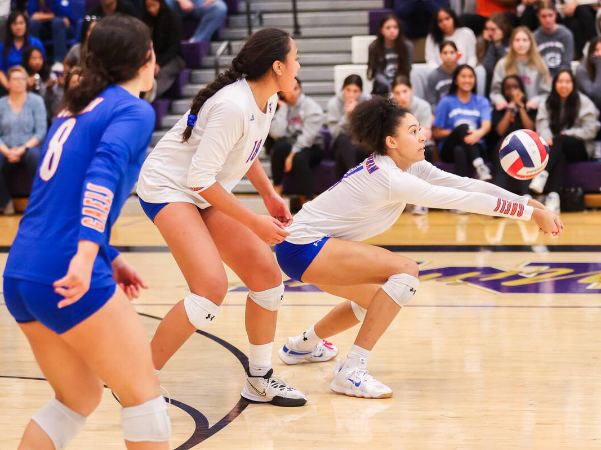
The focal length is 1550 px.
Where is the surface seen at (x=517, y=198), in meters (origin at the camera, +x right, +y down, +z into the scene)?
(0.94, -0.12, 6.75)

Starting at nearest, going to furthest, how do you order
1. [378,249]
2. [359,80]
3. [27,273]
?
[27,273] → [378,249] → [359,80]

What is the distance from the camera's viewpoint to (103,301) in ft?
12.8

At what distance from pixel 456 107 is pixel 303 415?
10841 millimetres

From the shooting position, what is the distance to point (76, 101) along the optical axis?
406cm

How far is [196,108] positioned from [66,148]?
7.40ft

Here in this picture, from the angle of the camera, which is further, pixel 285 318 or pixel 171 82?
pixel 171 82

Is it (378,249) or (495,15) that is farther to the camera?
(495,15)

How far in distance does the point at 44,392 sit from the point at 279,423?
133 centimetres

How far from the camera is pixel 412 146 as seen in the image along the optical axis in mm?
6837

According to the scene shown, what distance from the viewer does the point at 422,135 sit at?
7.03 m

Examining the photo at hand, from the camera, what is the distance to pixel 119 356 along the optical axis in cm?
388

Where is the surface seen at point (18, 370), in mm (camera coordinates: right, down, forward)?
(-1371, 709, 7554)

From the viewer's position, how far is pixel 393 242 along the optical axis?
43.6ft

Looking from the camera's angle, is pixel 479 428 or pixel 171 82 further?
pixel 171 82

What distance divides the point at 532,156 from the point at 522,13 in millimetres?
11518

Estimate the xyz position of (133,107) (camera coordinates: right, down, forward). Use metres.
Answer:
(-0.43, -0.30, 4.01)

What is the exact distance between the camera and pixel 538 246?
1264cm

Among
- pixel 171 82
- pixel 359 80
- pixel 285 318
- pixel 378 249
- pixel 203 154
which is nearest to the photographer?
pixel 203 154

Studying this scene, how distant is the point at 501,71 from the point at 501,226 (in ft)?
10.3

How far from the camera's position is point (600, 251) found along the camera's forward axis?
39.7ft

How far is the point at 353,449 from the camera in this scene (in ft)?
18.1

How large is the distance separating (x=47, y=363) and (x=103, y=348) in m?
0.33
